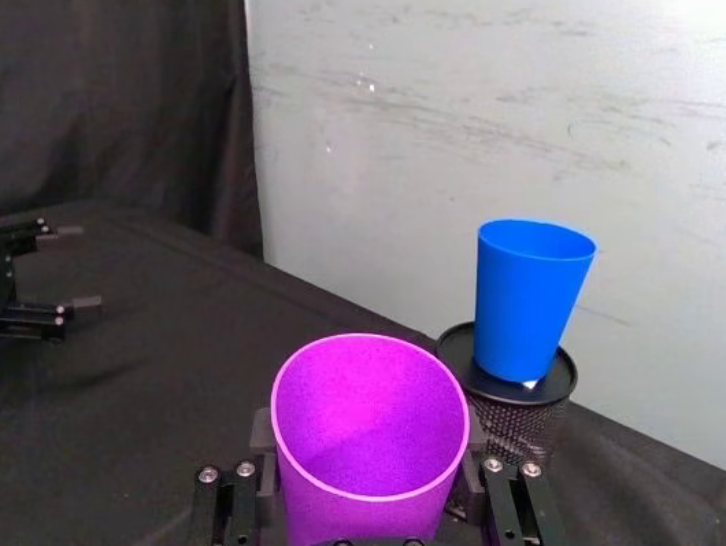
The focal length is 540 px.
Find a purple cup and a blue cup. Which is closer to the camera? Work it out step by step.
Purple cup: at (367, 399), depth ~ 16.6 cm
Blue cup: at (534, 264), depth ~ 27.7 cm
Comparison: 16.6 < 27.7
Closer: purple cup
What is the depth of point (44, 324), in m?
0.353
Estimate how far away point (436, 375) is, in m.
0.153
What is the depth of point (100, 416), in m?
0.406
